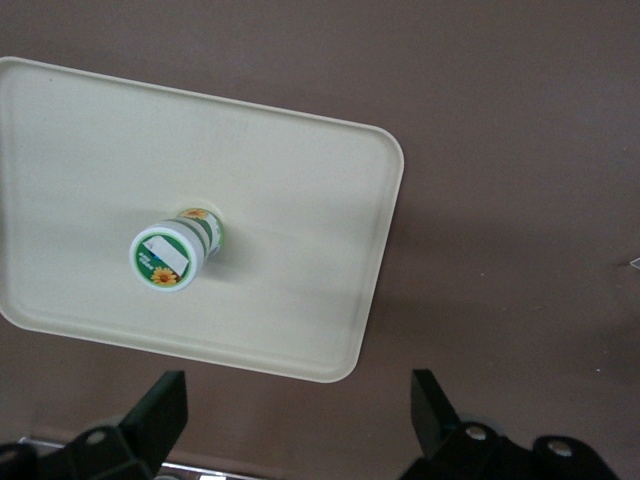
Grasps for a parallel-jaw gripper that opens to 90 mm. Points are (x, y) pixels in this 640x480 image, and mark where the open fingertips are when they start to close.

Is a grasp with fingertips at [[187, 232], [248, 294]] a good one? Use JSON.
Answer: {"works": false, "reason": "finger_hits_object"}

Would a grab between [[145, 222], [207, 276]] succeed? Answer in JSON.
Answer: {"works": true}

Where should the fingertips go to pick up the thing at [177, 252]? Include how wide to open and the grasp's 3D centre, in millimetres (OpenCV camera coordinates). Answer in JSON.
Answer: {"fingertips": [[147, 213], [207, 283]], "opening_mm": 77, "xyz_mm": [-126, 7, 331]}

